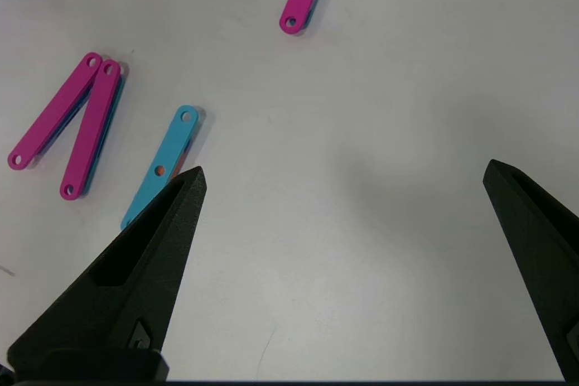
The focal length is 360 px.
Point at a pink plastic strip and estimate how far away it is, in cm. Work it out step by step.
Location: (110, 70)
Edges: (68, 199), (113, 61)
Apparent span = sqrt((113 - 68)**2 + (199 - 61)**2) = 145 px
True span ~ 12.8 cm
Distance from the camera = focal length * true span / apparent span = 360 * 12.8 / 145 = 31.8 cm
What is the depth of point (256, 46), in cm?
31.2
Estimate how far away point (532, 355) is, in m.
0.248
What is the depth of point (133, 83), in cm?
32.8
